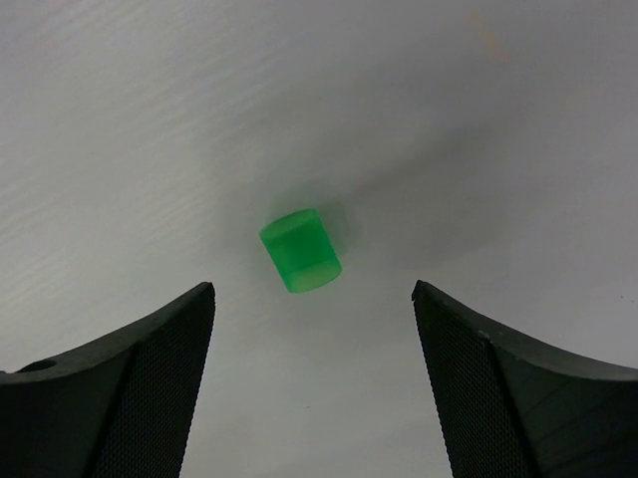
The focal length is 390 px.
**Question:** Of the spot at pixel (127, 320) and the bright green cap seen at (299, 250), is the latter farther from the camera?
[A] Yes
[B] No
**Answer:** B

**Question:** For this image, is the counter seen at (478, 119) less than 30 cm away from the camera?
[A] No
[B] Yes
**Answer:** B

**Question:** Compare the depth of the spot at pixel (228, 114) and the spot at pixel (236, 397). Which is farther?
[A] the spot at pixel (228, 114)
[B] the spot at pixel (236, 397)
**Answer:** B

